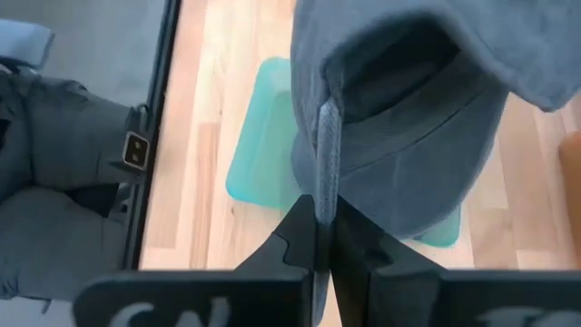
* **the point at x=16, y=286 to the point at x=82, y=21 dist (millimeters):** 1673
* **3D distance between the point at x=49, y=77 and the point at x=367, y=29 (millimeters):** 908
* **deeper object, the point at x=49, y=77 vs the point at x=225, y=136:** point at x=49, y=77
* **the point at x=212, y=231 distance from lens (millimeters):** 396
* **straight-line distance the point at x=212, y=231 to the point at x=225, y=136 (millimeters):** 135
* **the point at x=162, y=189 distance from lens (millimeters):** 421
